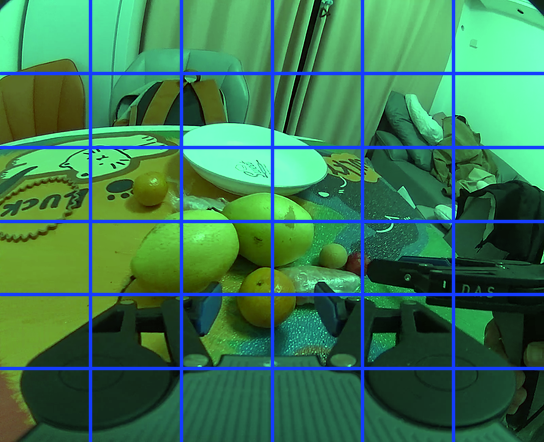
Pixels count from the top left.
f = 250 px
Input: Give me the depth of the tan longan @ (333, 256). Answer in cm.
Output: 23.4
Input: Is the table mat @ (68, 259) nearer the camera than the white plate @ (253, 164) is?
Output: Yep.
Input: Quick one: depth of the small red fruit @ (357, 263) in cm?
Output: 23.5
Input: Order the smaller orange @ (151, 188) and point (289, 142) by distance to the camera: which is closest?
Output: smaller orange @ (151, 188)
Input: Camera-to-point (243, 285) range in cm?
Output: 17.6
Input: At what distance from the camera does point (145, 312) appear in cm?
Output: 8.9
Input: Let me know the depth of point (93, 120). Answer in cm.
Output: 82.4
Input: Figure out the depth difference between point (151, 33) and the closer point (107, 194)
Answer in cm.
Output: 73.5
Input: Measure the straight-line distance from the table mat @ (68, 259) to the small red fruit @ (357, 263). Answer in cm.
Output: 27.8
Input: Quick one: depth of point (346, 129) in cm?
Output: 183.2
